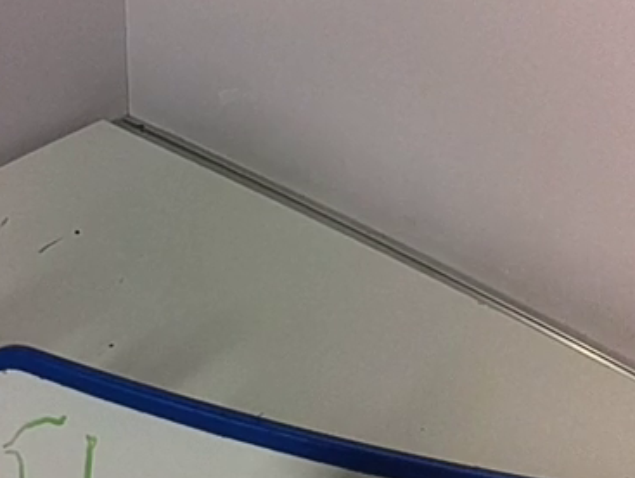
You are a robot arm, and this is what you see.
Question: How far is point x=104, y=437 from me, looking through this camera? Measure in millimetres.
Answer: 139 millimetres.

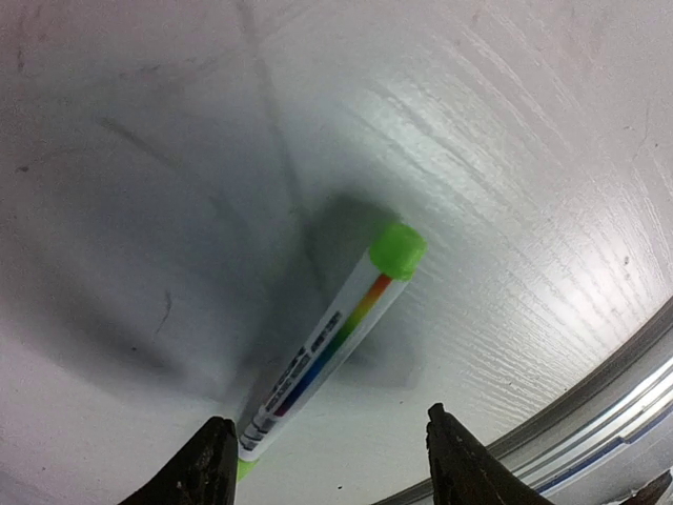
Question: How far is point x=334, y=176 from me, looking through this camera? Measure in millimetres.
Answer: 70 millimetres.

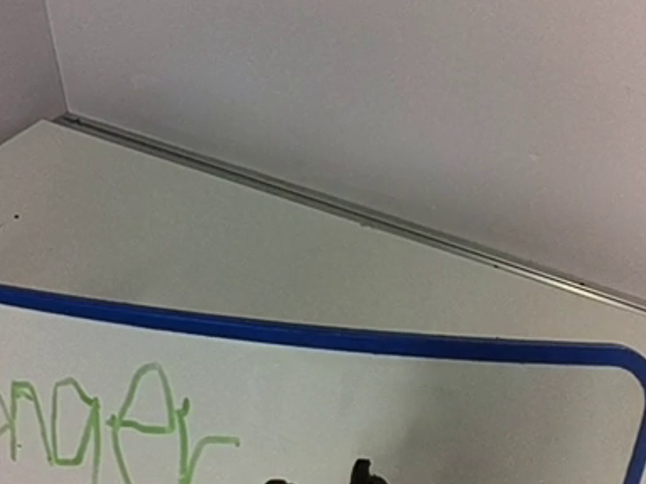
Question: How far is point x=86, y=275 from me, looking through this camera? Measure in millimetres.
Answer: 477 millimetres.

